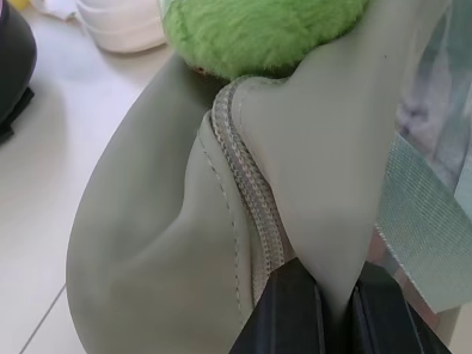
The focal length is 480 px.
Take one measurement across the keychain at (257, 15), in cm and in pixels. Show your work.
True span ≈ 4.7 cm
Edges: (160, 15), (361, 15)
Span in the image = 361 − 160 = 201 px
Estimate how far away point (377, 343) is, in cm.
6.7
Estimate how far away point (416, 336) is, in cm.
6.9
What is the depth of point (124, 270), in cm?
10.5
